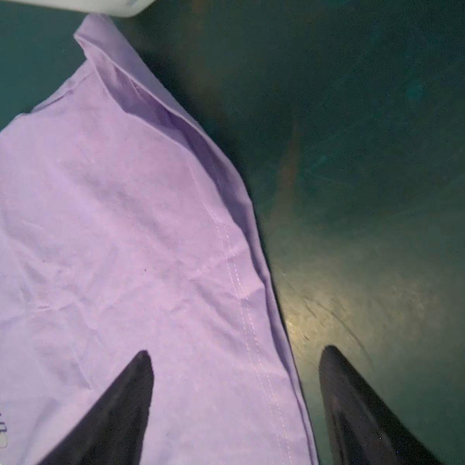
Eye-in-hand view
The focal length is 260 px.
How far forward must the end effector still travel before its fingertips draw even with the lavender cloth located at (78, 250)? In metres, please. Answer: 0.095
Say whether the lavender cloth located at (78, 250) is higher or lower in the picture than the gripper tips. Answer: higher
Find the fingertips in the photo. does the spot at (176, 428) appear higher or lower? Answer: lower
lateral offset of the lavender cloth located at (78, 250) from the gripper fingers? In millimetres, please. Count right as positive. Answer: -107
